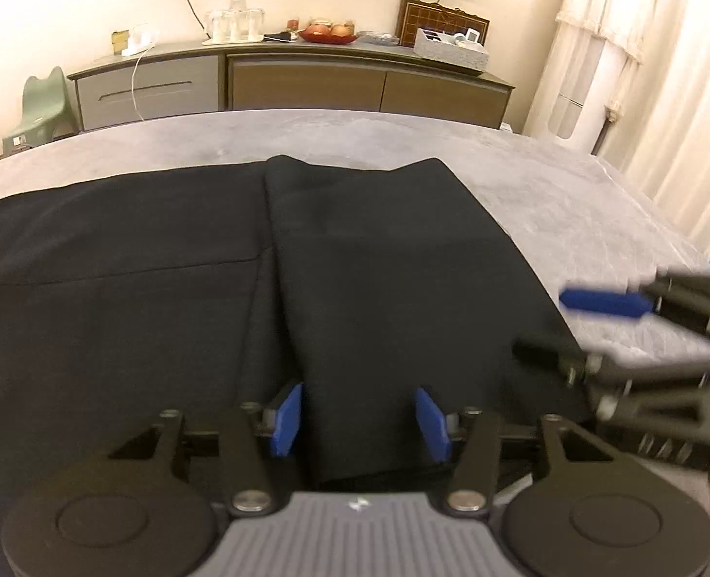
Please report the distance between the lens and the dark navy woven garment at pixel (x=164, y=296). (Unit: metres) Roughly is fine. 0.18
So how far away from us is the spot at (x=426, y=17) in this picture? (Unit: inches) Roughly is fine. 51
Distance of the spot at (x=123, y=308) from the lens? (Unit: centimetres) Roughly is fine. 17
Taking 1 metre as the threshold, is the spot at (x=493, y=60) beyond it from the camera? Yes
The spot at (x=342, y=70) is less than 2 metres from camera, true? Yes
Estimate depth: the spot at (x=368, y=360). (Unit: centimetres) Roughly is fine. 17
